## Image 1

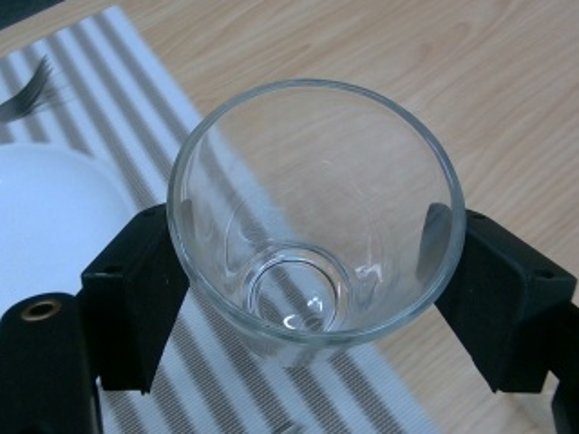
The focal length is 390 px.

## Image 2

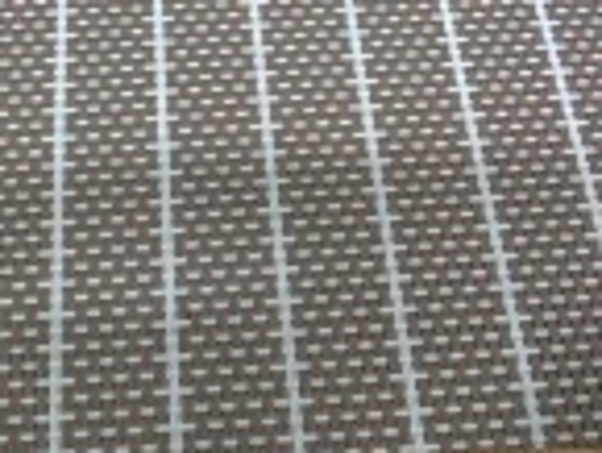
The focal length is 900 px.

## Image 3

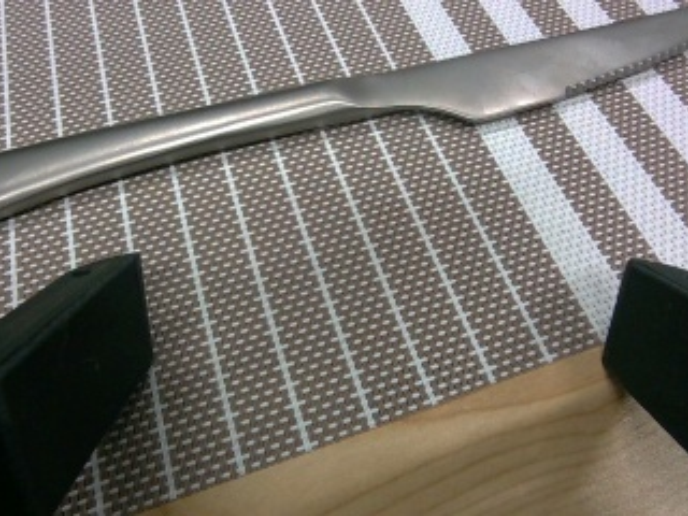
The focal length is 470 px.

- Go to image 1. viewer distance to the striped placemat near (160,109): 298 millimetres.
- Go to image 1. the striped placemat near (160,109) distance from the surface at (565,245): 290 millimetres.
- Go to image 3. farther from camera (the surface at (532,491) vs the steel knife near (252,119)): The steel knife near (252,119).
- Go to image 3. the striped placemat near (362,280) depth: 102 millimetres.
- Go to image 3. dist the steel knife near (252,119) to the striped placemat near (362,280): 48 millimetres.
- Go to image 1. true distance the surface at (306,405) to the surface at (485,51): 290 millimetres.
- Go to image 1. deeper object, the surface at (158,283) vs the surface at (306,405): The surface at (306,405).
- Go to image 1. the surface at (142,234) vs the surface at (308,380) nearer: The surface at (142,234).
